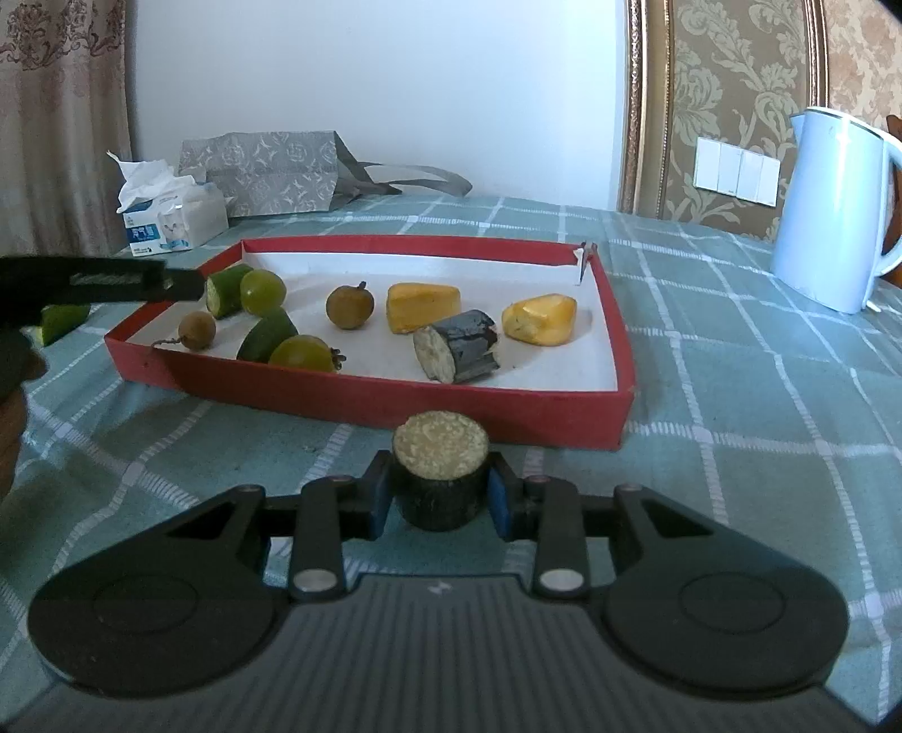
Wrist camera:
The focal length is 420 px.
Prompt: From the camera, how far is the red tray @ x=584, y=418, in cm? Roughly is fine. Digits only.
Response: 17

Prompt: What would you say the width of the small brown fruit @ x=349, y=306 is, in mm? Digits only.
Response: 31

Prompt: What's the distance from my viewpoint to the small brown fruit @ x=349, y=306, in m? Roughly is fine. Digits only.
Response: 0.26

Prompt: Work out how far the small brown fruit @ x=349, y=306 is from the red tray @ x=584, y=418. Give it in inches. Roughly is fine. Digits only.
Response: 6

